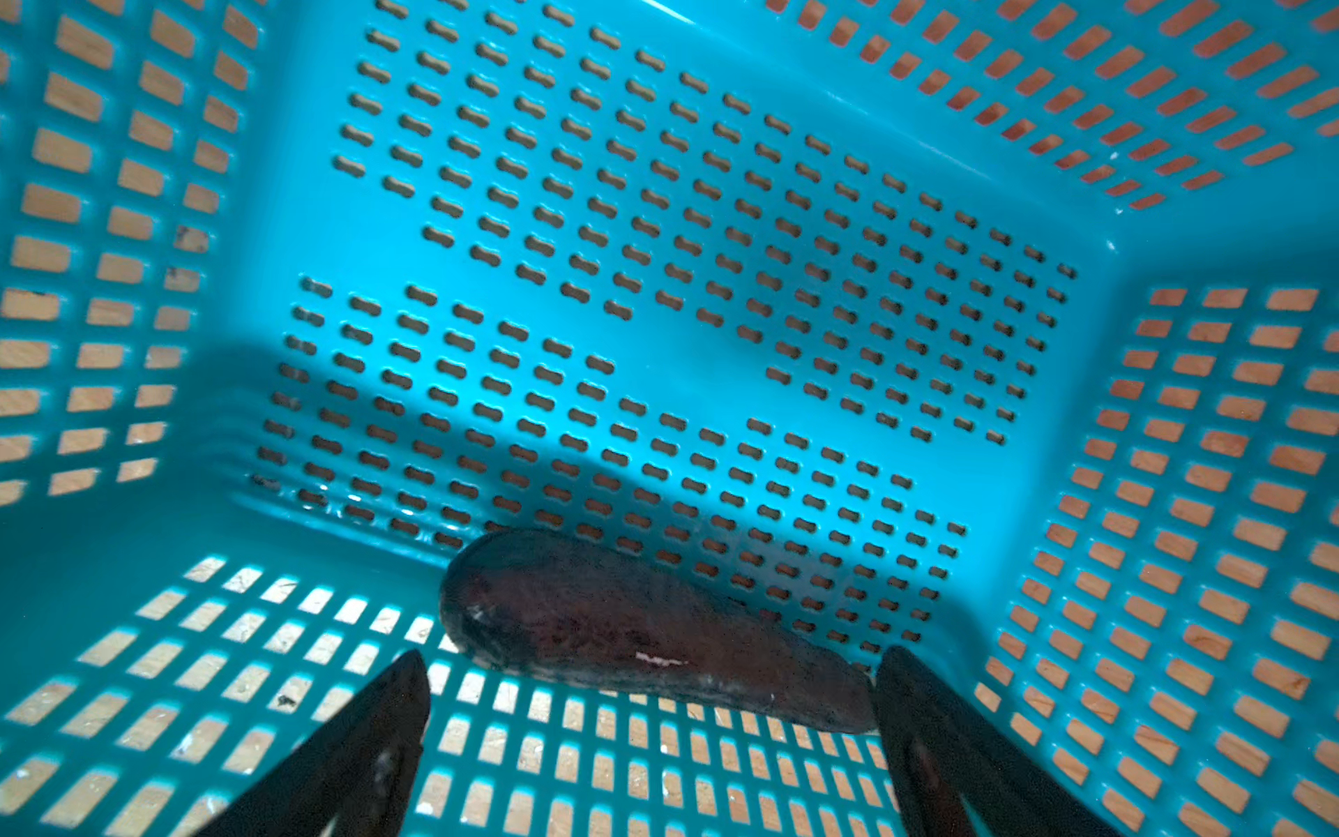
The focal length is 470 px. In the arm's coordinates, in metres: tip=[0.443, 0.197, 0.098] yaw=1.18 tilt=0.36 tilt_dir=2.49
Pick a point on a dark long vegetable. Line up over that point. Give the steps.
Dark long vegetable: at (555, 608)
Spot straight below the gripper: (627, 521)
Offset right in the image ≈ -0.023 m
Offset up in the image ≈ -0.012 m
Image right, in the arm's axes = (cos(yaw), sin(yaw)) = (cos(1.18), sin(1.18)) = (0.381, 0.925)
Image up, in the arm's axes = (-sin(yaw), cos(yaw)) = (-0.925, 0.381)
Move = offset right * image right + offset up * image up = -0.023 * (0.381, 0.925) + (-0.012) * (-0.925, 0.381) = (0.002, -0.026) m
Target = tip + move = (0.443, 0.197) + (0.002, -0.026) = (0.445, 0.171) m
Distance to move = sqrt(0.002^2 + (-0.026)^2) = 0.026 m
Lined up before the move (within 0.02 m)? 0.026 >= 0.02, so no
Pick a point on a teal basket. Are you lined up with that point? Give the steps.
Teal basket: at (848, 303)
Spot straight below the gripper: (627, 521)
Offset right in the image ≈ 0.082 m
Offset up in the image ≈ 0.075 m
Image right, in the arm's axes = (cos(yaw), sin(yaw)) = (cos(1.18), sin(1.18)) = (0.381, 0.925)
Image up, in the arm's axes = (-sin(yaw), cos(yaw)) = (-0.925, 0.381)
Move = offset right * image right + offset up * image up = 0.082 * (0.381, 0.925) + 0.075 * (-0.925, 0.381) = (-0.038, 0.104) m
Target = tip + move = (0.443, 0.197) + (-0.038, 0.104) = (0.405, 0.301) m
Distance to move = sqrt((-0.038)^2 + 0.104^2) = 0.111 m
Lined up (within 0.02 m)? 0.111 >= 0.02, so no
